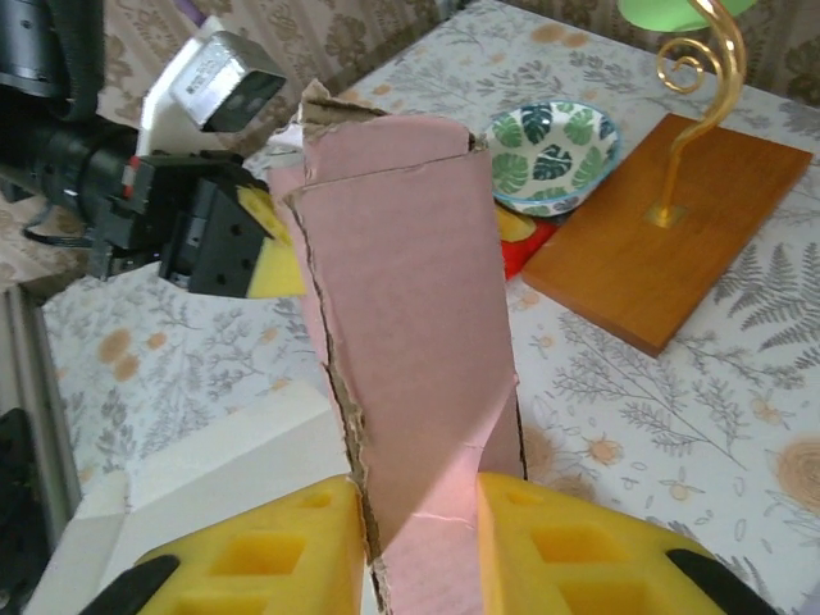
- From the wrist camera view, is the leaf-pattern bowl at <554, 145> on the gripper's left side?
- No.
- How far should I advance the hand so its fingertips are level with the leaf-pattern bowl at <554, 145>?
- 412mm.
